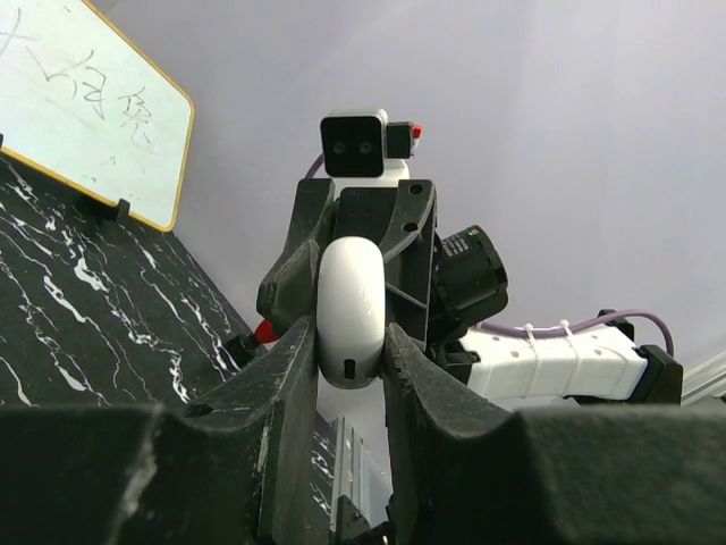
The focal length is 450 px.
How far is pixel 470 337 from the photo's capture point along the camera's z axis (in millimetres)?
390

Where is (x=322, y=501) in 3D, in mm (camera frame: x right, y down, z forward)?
(-42, 297, 583)

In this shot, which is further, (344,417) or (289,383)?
(344,417)

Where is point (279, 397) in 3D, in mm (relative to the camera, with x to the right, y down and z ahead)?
(-14, 23, 85)

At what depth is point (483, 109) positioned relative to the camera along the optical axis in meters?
0.666

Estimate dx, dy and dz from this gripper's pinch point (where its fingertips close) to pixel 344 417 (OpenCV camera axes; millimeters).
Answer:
(-18, 241, 667)

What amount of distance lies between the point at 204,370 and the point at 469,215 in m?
0.455

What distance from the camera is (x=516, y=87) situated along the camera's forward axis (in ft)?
2.153

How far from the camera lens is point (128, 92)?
54.2 centimetres

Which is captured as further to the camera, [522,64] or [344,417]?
[344,417]

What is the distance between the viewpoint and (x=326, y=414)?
813mm

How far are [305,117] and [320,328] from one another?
60.9 centimetres

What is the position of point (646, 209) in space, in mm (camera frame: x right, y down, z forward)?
(463, -105, 700)

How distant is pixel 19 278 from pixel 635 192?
31.65 inches

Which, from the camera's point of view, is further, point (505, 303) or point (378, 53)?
point (378, 53)

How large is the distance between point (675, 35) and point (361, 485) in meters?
0.825

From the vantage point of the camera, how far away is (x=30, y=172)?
46.1cm

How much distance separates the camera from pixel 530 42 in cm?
63.9

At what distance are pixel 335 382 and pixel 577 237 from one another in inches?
27.34

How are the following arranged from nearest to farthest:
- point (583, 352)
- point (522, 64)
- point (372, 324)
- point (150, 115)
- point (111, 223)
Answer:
point (372, 324) < point (583, 352) < point (111, 223) < point (150, 115) < point (522, 64)

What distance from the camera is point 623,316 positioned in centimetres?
45.6

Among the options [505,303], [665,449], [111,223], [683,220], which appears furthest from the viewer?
[683,220]

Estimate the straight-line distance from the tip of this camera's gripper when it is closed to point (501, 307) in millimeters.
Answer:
230

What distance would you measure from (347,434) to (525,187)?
0.515 m

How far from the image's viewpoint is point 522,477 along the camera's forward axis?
0.031 metres

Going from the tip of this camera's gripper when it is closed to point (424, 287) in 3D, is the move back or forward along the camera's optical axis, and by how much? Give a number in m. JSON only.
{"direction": "forward", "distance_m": 0.100}

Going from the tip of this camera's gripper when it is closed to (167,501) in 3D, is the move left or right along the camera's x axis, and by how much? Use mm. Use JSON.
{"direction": "left", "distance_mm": 17}
